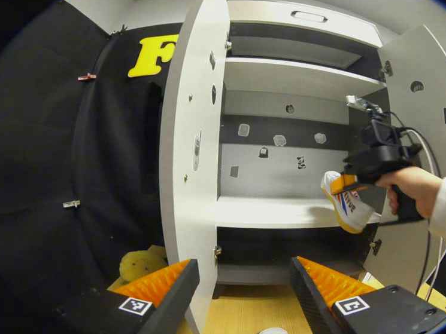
Please determine how far apart point (248,29) and the yellow soft toy seen at (140,263) are.
(A) 93.5 cm (B) 66.0 cm
Answer: (A) 93.5 cm
does the yellow soft toy seen at (140,263) sit further than 80 cm away from the lens
(A) Yes (B) No
Answer: (B) No
distance camera point (166,173)
(A) 38.2 cm (B) 25.6 cm (C) 17.1 cm (D) 57.0 cm
Answer: (C) 17.1 cm
Work out how far point (324,250) is from the camera's viewpoint.
(A) 24.8 cm (B) 53.2 cm (C) 11.5 cm (D) 5.4 cm
Answer: (B) 53.2 cm
Measure how far point (168,154) and point (108,94) are from each other.
(A) 42.0 cm (B) 91.0 cm
Answer: (B) 91.0 cm
I'm checking: point (232,283) further than 30 cm from the camera?
(A) Yes (B) No
Answer: (A) Yes
Please report the distance between the lens and point (108,94).
(A) 41.7 cm (B) 11.9 cm (C) 77.9 cm (D) 22.3 cm
Answer: (C) 77.9 cm
How far into the scene is point (248,29), counting from the camera?
(A) 44.8 cm (B) 91.6 cm (C) 382.7 cm (D) 187.2 cm
Answer: (A) 44.8 cm
